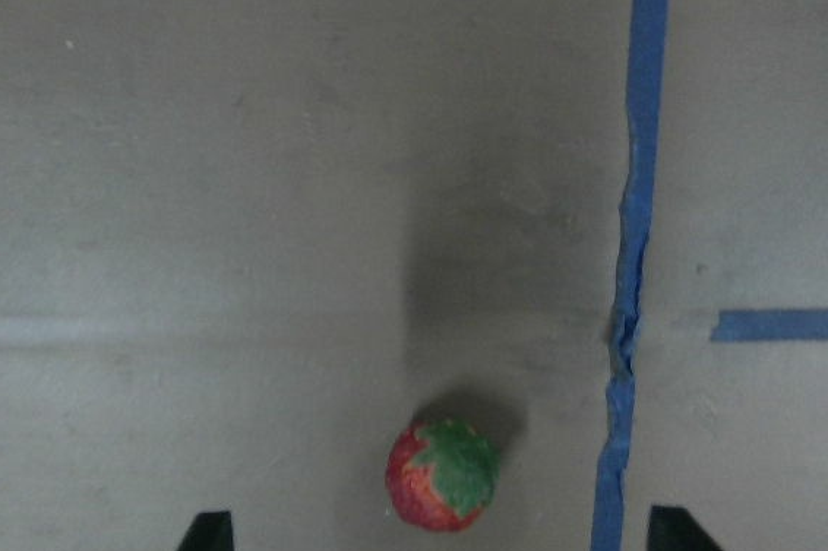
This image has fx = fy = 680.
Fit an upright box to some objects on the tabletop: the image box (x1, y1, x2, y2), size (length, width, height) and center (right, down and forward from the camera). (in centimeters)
- red strawberry: [386, 418, 499, 532]; [3.1, 2.6, 3.0]; [0.8, 5.5, 19.9] cm

